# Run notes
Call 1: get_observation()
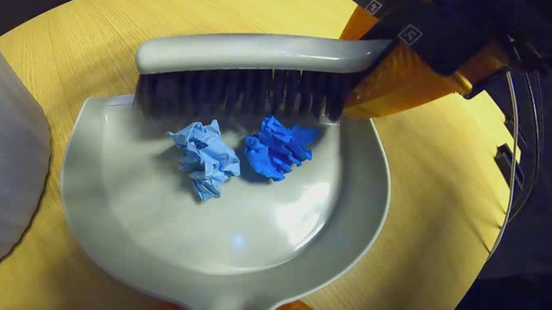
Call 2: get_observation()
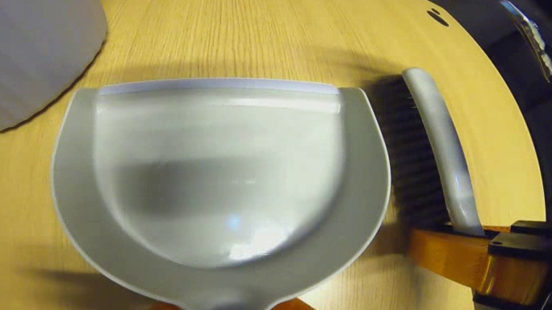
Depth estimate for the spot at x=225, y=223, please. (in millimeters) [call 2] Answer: 140
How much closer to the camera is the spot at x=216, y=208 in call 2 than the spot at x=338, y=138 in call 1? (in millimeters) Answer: 29
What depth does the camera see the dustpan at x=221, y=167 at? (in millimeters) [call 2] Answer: 148
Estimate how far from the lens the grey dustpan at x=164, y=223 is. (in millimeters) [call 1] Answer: 132
